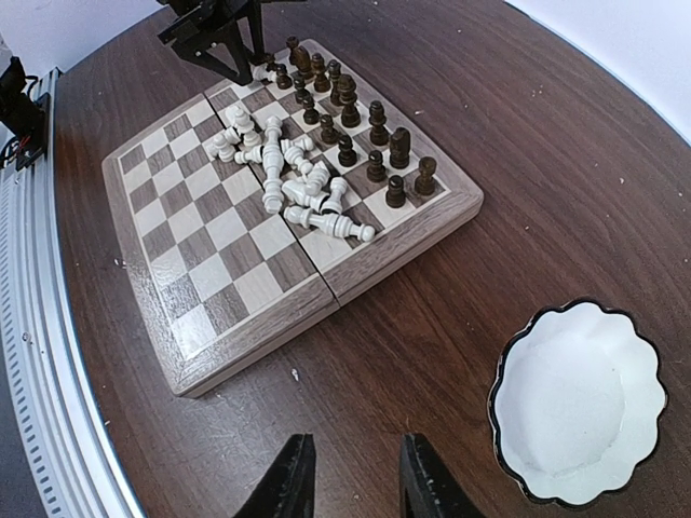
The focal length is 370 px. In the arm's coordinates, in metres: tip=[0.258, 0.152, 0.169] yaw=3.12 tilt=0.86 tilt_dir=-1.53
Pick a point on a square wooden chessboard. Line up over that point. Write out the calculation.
Square wooden chessboard: at (231, 280)
Going straight down, the gripper lands at: (373, 433)
Offset right in the picture ~ -0.102 m
Offset up in the picture ~ 0.110 m
Picture right, in the arm's axes = (cos(yaw), sin(yaw)) = (cos(3.12), sin(3.12)) = (-1.000, 0.022)
Picture up, in the arm's axes = (-sin(yaw), cos(yaw)) = (-0.022, -1.000)
Move = offset right * picture right + offset up * picture up = -0.102 * (-1.000, 0.022) + 0.110 * (-0.022, -1.000) = (0.100, -0.112) m
New position = tip + move = (0.258, 0.152) + (0.100, -0.112) = (0.358, 0.040) m
Length of the move = sqrt(0.100**2 + (-0.112)**2) = 0.150 m
Already lined up (within 0.02 m)? 0.150 >= 0.02, so no
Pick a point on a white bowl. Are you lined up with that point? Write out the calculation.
White bowl: at (579, 398)
Going straight down, the gripper lands at: (373, 433)
Offset right in the picture ~ 0.154 m
Offset up in the picture ~ 0.007 m
Picture right, in the arm's axes = (cos(yaw), sin(yaw)) = (cos(3.12), sin(3.12)) = (-1.000, 0.022)
Picture up, in the arm's axes = (-sin(yaw), cos(yaw)) = (-0.022, -1.000)
Move = offset right * picture right + offset up * picture up = 0.154 * (-1.000, 0.022) + 0.007 * (-0.022, -1.000) = (-0.154, -0.004) m
New position = tip + move = (0.258, 0.152) + (-0.154, -0.004) = (0.104, 0.148) m
Length of the move = sqrt((-0.154)**2 + (-0.004)**2) = 0.154 m
Lined up (within 0.02 m)? 0.154 >= 0.02, so no
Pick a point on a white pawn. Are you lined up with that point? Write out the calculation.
White pawn: at (335, 226)
Going straight down, the gripper lands at: (373, 433)
Offset right in the picture ~ -0.021 m
Offset up in the picture ~ 0.142 m
Picture right, in the arm's axes = (cos(yaw), sin(yaw)) = (cos(3.12), sin(3.12)) = (-1.000, 0.022)
Picture up, in the arm's axes = (-sin(yaw), cos(yaw)) = (-0.022, -1.000)
Move = offset right * picture right + offset up * picture up = -0.021 * (-1.000, 0.022) + 0.142 * (-0.022, -1.000) = (0.018, -0.142) m
New position = tip + move = (0.258, 0.152) + (0.018, -0.142) = (0.276, 0.010) m
Length of the move = sqrt(0.018**2 + (-0.142)**2) = 0.143 m
Lined up (within 0.02 m)? 0.143 >= 0.02, so no
